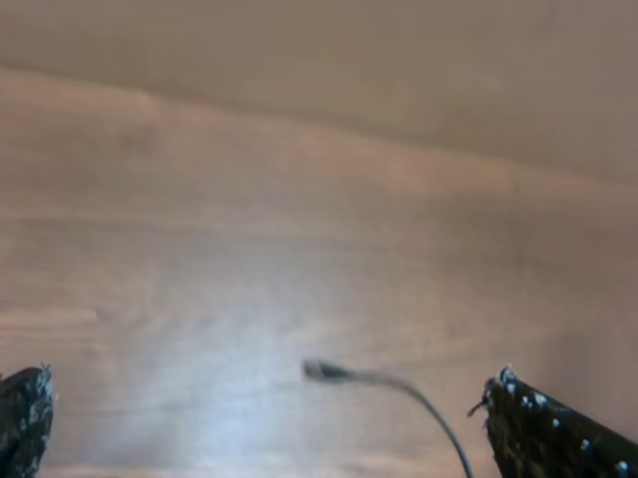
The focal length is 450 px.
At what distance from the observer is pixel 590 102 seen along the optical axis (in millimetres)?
587

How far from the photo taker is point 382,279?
1.633 ft

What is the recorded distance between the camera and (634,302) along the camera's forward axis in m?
0.63

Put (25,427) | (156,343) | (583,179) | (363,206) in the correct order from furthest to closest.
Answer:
(583,179)
(363,206)
(156,343)
(25,427)

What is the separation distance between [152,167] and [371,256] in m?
0.25

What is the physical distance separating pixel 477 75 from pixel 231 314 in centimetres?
38.2

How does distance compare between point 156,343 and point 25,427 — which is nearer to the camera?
point 25,427

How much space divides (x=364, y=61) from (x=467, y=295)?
284 mm

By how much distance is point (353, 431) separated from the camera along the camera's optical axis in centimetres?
41.6

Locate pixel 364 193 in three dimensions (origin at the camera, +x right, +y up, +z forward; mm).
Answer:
(52, 53, 540)

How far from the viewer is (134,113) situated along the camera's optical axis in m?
0.47

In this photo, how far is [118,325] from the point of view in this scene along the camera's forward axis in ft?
1.23

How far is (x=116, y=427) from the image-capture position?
34.4cm

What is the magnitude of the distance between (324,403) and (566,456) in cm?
36.1

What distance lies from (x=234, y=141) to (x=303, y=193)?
9.9cm

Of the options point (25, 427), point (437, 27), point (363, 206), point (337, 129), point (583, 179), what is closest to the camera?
point (25, 427)

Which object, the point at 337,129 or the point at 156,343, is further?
the point at 337,129

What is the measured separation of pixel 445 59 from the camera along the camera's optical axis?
0.50m

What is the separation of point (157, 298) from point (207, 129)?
204 millimetres

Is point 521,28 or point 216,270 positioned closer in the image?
point 216,270

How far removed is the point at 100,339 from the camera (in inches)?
14.43

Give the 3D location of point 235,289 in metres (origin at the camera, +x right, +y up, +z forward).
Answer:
(-0.081, -0.049, 0.431)

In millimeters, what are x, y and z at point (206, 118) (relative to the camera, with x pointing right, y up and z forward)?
(-129, 137, 504)
